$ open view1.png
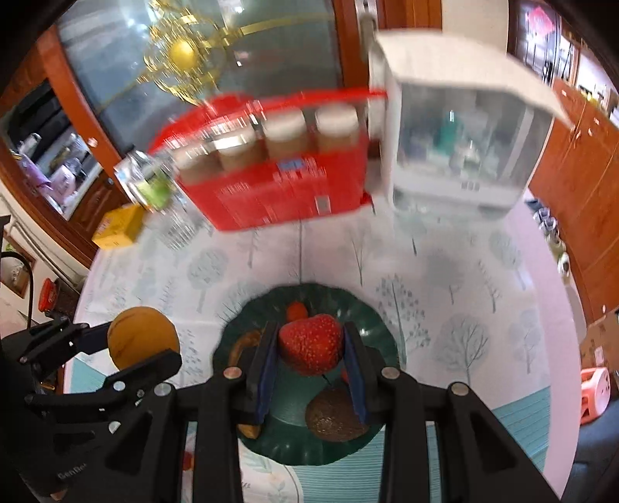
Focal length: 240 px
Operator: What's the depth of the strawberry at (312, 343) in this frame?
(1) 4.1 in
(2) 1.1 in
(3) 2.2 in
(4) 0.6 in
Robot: 1
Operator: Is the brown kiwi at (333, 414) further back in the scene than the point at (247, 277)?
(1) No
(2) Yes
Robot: 1
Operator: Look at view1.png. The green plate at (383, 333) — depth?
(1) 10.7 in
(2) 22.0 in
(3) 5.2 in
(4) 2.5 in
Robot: 1
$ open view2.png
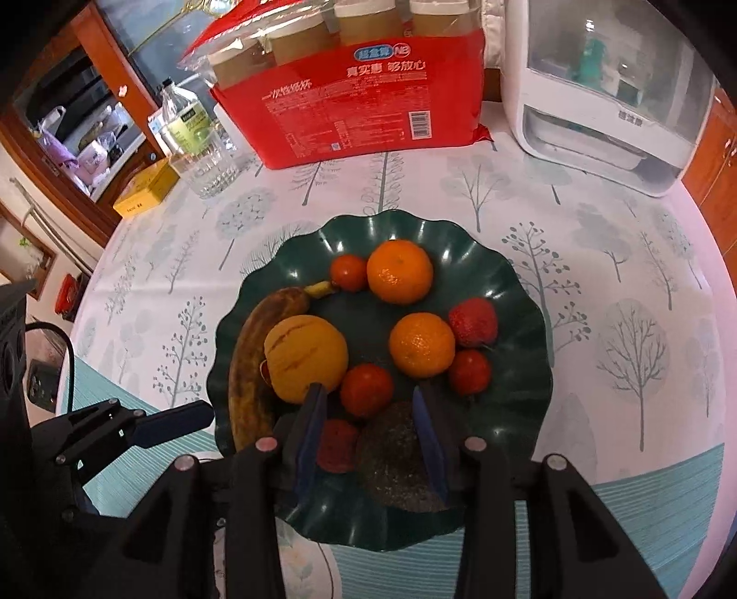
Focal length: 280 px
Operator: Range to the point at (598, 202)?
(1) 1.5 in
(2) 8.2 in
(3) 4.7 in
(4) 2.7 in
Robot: 2
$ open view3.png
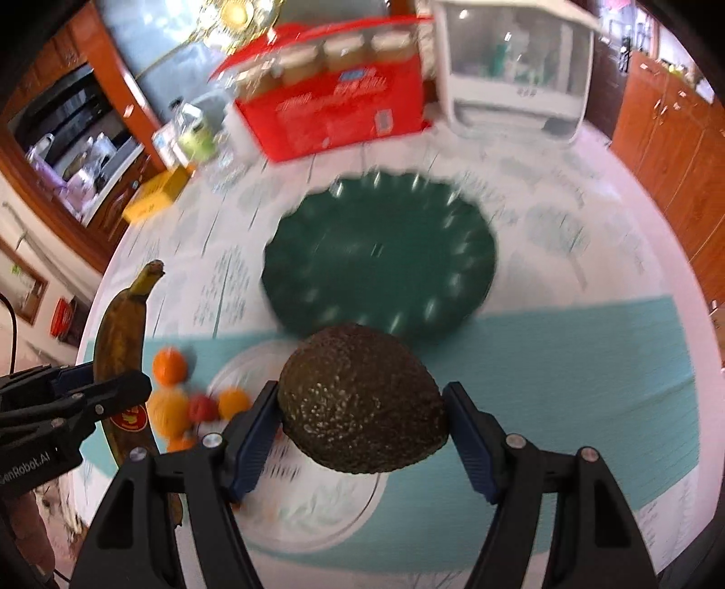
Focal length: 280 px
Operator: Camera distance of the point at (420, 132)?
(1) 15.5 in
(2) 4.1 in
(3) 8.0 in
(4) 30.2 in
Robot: 1
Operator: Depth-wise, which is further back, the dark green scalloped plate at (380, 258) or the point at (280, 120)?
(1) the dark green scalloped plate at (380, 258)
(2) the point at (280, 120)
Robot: 2
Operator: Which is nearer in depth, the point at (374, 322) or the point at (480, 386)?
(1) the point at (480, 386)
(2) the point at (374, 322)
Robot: 1
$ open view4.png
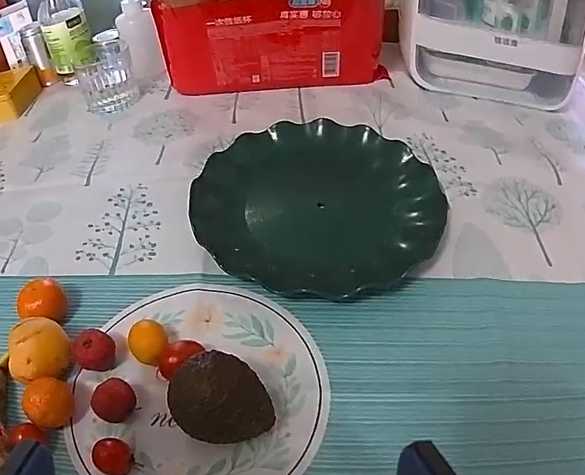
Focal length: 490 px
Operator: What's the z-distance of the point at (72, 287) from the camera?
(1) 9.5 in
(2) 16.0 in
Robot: 2
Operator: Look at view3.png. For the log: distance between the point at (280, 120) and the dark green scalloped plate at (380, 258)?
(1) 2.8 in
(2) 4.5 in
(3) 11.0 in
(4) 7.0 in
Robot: 3
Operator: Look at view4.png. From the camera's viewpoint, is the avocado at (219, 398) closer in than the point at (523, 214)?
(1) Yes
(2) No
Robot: 1
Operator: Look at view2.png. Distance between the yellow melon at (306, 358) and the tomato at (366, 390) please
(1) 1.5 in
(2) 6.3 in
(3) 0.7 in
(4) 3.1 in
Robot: 1
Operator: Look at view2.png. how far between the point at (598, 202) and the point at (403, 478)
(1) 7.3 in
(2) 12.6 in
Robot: 2
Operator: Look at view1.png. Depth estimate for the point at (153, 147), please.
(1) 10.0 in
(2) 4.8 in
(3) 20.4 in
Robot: 1
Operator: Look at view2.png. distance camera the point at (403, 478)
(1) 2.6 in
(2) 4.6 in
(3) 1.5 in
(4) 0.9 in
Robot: 2
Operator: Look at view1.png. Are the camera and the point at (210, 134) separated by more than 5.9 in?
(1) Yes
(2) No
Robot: 1
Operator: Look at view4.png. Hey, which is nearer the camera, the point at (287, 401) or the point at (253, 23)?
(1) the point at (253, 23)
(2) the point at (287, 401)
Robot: 2
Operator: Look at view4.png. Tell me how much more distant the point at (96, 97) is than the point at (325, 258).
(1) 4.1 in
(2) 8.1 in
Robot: 2
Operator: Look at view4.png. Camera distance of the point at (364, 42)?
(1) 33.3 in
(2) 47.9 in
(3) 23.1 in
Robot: 3
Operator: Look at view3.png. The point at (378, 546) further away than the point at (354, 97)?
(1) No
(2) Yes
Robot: 1
